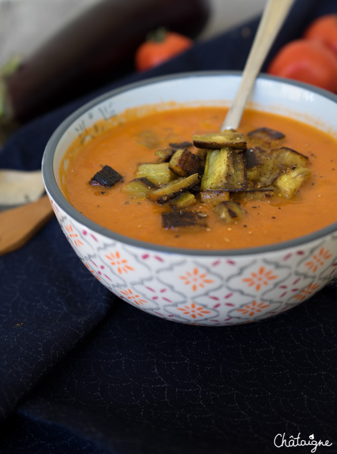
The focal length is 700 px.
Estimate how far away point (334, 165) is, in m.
0.340
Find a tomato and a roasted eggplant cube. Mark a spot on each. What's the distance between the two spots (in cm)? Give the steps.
Tomato: at (160, 48), depth ≈ 54.5 cm
Roasted eggplant cube: at (220, 140), depth ≈ 32.6 cm
Offset in the image plane ≈ 10.3 cm
Depth offset = 54.5 - 32.6 = 21.9 cm
Distance = √(offset in the image plane² + depth offset²) = √(10.3² + 21.9²) = 24.2 cm
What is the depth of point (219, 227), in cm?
29.4
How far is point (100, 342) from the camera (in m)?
0.309
